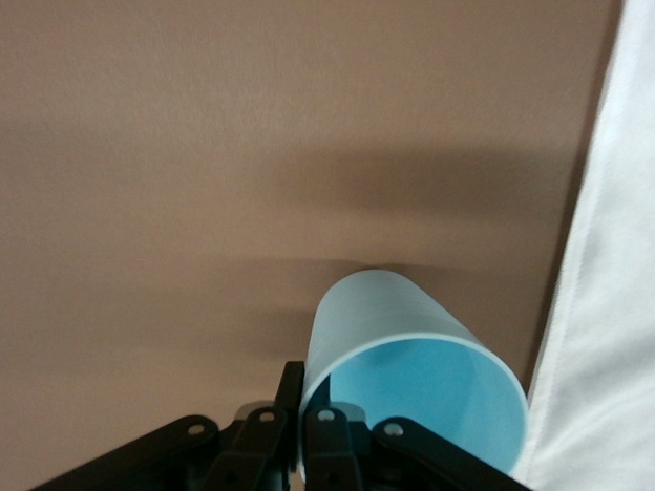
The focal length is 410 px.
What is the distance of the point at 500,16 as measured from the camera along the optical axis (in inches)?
7.16

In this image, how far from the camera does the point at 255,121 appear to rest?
198mm

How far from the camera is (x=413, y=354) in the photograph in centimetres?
20.9

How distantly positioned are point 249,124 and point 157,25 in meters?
0.06

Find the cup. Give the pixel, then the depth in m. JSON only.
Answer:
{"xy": [413, 381], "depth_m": 0.197}

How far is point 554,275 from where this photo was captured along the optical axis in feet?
0.68

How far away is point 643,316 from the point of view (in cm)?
21.0

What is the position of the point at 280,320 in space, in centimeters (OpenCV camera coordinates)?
(-2.5, 4.1, 22.2)

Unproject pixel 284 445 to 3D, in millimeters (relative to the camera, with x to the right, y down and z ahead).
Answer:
(-12, 57, 114)

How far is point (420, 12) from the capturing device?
183 millimetres

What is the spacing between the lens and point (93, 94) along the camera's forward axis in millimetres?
199

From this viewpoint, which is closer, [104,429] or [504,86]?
[504,86]

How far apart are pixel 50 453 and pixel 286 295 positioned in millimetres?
183

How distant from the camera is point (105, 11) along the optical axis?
0.19 metres

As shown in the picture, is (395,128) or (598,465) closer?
(395,128)

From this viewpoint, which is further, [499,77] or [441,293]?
[441,293]

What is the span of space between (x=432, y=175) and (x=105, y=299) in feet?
0.61

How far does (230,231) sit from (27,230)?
0.11 metres
